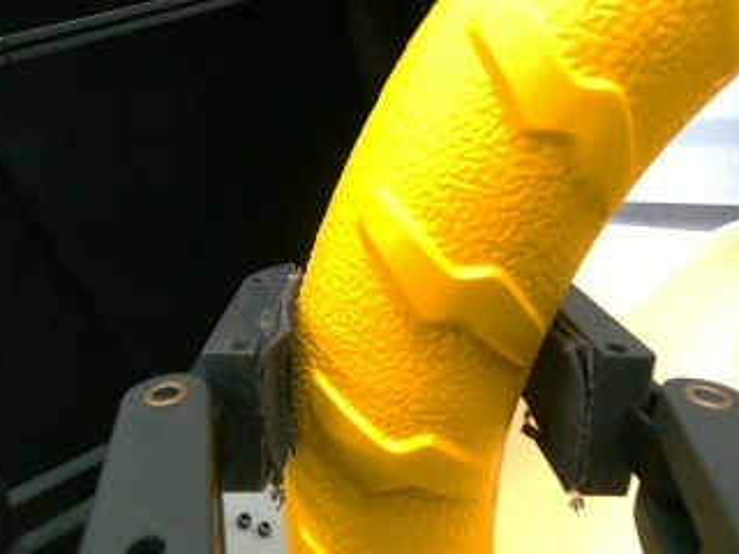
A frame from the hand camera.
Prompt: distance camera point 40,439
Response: 104.6 cm

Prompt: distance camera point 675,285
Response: 21.5 cm

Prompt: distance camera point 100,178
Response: 100.4 cm

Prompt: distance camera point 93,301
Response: 105.5 cm

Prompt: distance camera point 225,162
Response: 115.4 cm

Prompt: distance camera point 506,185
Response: 6.3 cm

